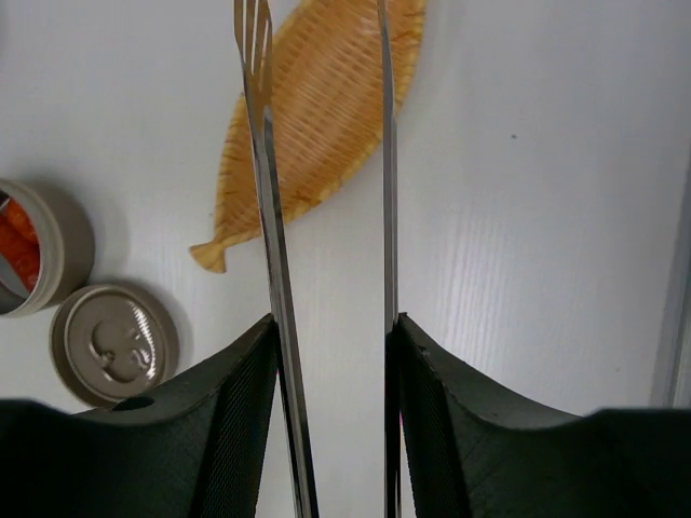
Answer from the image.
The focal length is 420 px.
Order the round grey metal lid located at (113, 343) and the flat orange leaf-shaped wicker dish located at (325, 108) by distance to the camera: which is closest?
The flat orange leaf-shaped wicker dish.
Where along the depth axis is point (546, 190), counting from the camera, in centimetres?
31.2 centimetres.
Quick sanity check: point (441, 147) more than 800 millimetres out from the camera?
No.
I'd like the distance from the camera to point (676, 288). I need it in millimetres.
307 millimetres.
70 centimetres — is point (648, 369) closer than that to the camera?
Yes.
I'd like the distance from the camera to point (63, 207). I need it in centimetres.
34.9 centimetres.
